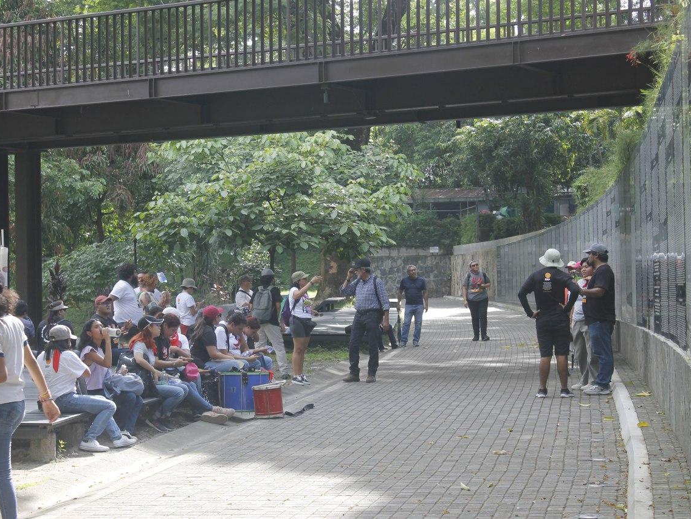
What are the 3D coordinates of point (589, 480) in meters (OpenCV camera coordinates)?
(1.96, 1.77, 7.51)

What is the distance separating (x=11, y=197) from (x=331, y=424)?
21603 millimetres

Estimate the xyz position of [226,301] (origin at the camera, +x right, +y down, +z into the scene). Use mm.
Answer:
(-3897, 1372, 30422)

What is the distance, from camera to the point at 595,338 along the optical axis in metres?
12.0

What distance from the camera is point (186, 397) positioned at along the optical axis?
35.8 ft

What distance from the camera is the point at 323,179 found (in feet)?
68.3

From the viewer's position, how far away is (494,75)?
1419 centimetres

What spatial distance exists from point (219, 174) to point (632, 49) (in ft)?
35.2

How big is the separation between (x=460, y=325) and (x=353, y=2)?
1535 centimetres

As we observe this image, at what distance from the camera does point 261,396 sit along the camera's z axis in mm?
11238

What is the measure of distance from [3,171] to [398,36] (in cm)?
869

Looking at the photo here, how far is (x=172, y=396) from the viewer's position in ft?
34.0

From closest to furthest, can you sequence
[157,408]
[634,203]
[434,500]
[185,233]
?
[434,500] < [157,408] < [634,203] < [185,233]

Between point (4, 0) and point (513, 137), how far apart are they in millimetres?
20607

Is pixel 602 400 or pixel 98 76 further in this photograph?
pixel 98 76

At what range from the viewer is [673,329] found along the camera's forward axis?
9041 mm

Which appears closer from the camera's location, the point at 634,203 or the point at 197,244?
the point at 634,203

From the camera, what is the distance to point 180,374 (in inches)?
435

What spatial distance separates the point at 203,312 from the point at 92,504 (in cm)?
497

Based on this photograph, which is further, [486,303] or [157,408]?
[486,303]

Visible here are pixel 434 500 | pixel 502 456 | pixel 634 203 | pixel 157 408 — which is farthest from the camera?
pixel 634 203

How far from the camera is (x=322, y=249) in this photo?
21.3m

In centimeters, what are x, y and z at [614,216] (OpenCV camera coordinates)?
(483, -76, 1680)
